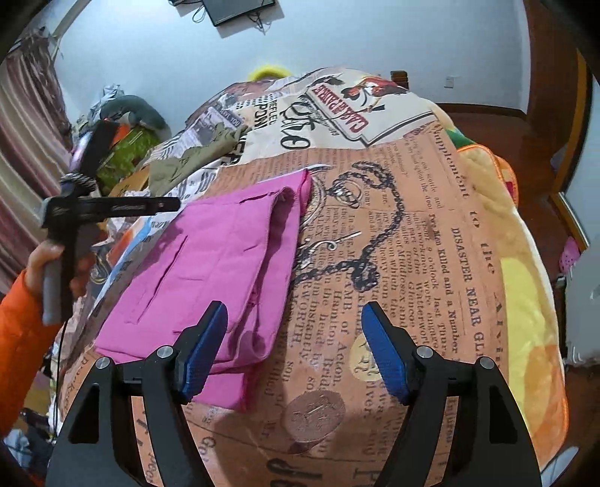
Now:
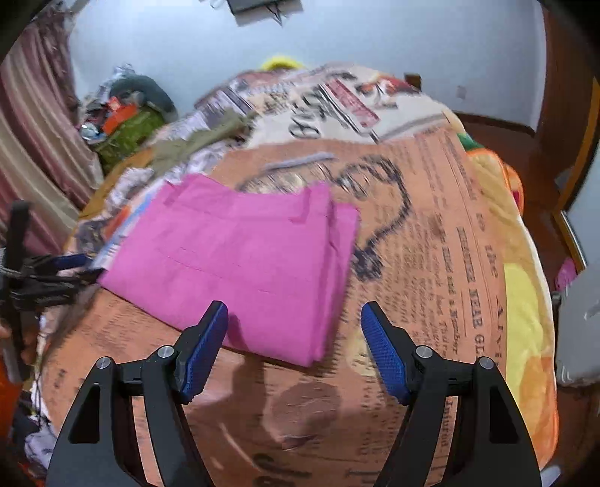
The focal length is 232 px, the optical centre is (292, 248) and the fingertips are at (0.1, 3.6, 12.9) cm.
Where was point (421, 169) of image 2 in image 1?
[412, 170]
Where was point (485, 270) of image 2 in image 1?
[481, 267]
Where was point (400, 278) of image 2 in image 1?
[396, 284]
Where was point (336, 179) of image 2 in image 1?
[328, 189]
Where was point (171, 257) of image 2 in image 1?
[174, 279]
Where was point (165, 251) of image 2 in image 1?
[167, 274]
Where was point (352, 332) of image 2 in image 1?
[353, 342]
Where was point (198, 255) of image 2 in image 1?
[200, 275]
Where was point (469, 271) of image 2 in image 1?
[465, 270]
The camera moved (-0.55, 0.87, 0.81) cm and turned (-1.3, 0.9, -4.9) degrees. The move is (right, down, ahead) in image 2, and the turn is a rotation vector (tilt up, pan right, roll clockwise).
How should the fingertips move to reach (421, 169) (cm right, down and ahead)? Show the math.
Match in image 1: (412, 170)
Lens distortion: too large to triangulate
Depth by eye ≈ 26.0 cm
Right of the camera ≈ 17.0 cm
Down from the camera ≈ -10.6 cm
From the fingertips = (right, down, depth) − fingertips = (17.0, -10.6, 26.0) − (0.1, 3.6, 12.9) = (16.9, -14.2, 13.1) cm
Would closing now pinch that exact spot? no
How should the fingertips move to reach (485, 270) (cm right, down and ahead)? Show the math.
Match in image 1: (481, 267)
Lens distortion: too large to triangulate
Depth by eye ≈ 16.0 cm
Right of the camera ≈ 18.0 cm
Down from the camera ≈ 2.1 cm
From the fingertips = (right, down, depth) − fingertips = (18.0, 2.1, 16.0) − (0.1, 3.6, 12.9) = (17.9, -1.5, 3.1) cm
Would closing now pinch that exact spot? no
